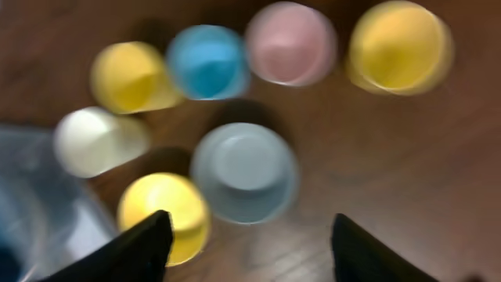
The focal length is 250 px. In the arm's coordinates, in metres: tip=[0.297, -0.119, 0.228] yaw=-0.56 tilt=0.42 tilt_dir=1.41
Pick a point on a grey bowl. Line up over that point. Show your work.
Grey bowl: pixel (244, 172)
Where the gripper would land: (281, 159)
Error right in the picture: about -0.049 m
Error up in the picture: about -0.019 m
Picture right, in the arm's axes = (cos(yaw), sin(yaw)) = (cos(-0.56), sin(-0.56)) = (0.847, -0.531)
Picture up, in the arm's axes = (-sin(yaw), cos(yaw)) = (0.531, 0.847)
Move = error right * picture right + error up * picture up = -0.049 * (0.847, -0.531) + (-0.019) * (0.531, 0.847) = (-0.052, 0.010) m
Goal = tip + move = (0.297, -0.119) + (-0.052, 0.010) = (0.245, -0.109) m
Distance to move = sqrt((-0.052)^2 + 0.010^2) = 0.053 m
Lined up before moving (within 0.02 m)? 0.053 >= 0.02, so no
